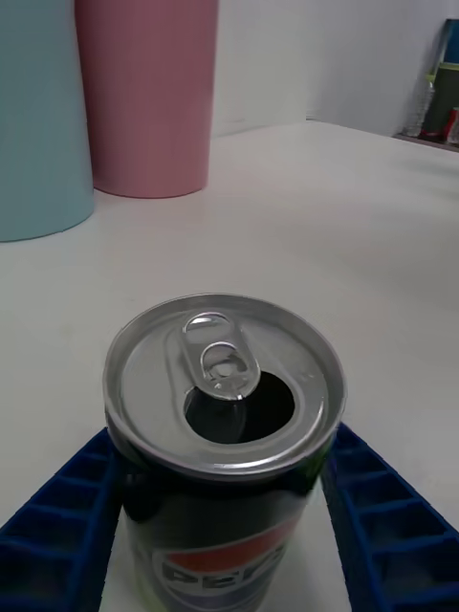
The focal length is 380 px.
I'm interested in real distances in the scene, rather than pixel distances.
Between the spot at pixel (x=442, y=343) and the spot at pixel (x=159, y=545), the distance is 23.8 cm.
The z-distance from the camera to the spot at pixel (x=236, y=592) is 9.9 cm.
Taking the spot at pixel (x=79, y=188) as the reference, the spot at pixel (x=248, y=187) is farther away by 12.9 cm.
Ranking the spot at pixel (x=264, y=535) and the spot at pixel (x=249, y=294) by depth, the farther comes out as the spot at pixel (x=249, y=294).
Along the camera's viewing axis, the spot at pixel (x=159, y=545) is 8.6 cm out.
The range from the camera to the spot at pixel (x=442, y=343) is 25.6 cm.
